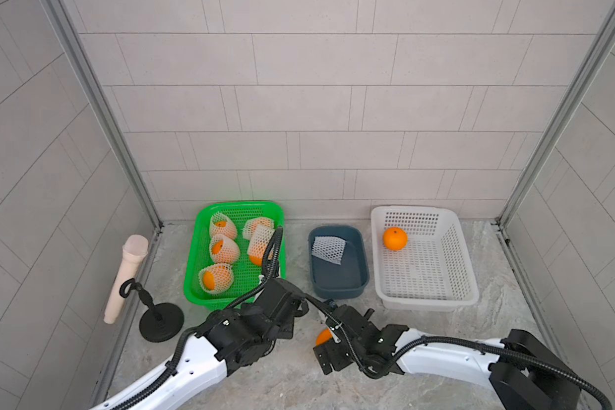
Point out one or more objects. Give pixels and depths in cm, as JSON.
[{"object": "white foam net", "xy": [330, 248], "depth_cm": 108.8}, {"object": "orange front right", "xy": [395, 238], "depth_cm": 112.2}, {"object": "beige microphone", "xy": [135, 247], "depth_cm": 76.3}]
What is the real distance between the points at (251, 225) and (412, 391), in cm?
64.4
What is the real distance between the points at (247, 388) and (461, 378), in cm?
51.8
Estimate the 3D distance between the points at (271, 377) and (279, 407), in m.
0.074
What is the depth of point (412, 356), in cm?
59.0
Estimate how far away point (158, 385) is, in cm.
44.5
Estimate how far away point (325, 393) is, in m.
0.867
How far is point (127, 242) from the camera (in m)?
0.762
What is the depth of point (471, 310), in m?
1.013
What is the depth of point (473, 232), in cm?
120.3
